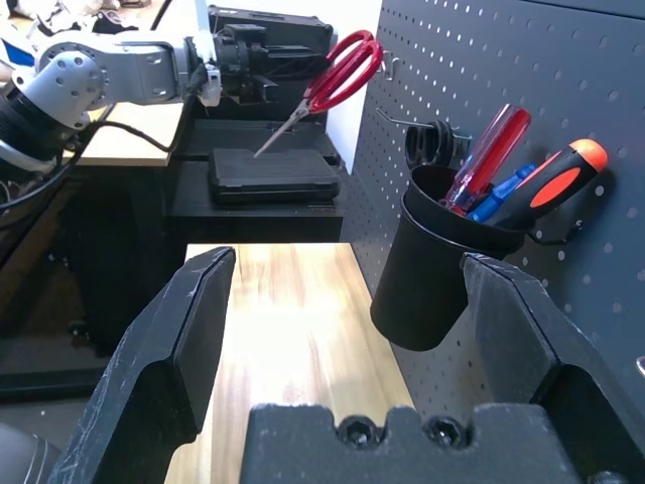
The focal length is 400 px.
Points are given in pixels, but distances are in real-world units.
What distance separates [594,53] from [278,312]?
466 mm

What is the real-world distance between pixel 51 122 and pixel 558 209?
1.265ft

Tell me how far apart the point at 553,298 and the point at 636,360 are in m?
0.063

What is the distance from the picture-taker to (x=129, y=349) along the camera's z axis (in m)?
0.080

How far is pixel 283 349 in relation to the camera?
534 millimetres

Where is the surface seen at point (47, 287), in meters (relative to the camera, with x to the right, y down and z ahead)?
(-0.935, 0.153, 1.397)

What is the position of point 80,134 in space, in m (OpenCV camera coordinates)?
(-0.201, -0.095, 0.342)

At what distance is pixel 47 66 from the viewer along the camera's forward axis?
11.63 inches

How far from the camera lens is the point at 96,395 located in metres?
0.071

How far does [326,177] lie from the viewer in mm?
1079

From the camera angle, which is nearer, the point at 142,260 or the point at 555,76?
the point at 555,76

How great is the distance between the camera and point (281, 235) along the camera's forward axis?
1.047m

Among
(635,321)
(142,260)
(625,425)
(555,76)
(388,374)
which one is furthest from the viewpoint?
(142,260)

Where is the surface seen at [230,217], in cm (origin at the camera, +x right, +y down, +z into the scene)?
(-20.5, -6.6, 98.0)

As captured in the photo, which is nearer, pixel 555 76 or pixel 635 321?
pixel 635 321

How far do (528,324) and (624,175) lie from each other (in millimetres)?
195

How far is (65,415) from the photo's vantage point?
41.20 inches

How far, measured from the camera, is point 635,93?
0.217 meters

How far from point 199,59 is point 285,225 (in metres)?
0.725

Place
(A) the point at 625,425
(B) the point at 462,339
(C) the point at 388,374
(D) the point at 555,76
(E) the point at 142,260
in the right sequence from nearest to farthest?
(A) the point at 625,425
(D) the point at 555,76
(B) the point at 462,339
(C) the point at 388,374
(E) the point at 142,260

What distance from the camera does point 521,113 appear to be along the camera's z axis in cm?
26.1

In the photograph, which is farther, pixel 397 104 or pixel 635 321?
pixel 397 104

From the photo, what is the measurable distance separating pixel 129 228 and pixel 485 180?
83.9 centimetres
